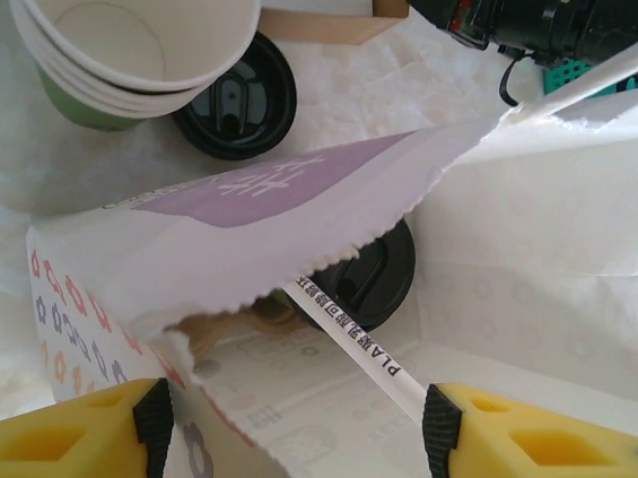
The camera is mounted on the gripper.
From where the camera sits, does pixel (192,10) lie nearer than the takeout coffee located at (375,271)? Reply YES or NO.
YES

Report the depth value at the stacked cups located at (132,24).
Roughly 0.246 m

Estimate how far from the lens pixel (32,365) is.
Roughly 0.266 m

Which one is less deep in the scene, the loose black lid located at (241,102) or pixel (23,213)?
Pixel (23,213)

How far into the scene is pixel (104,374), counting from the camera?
Roughly 0.132 m

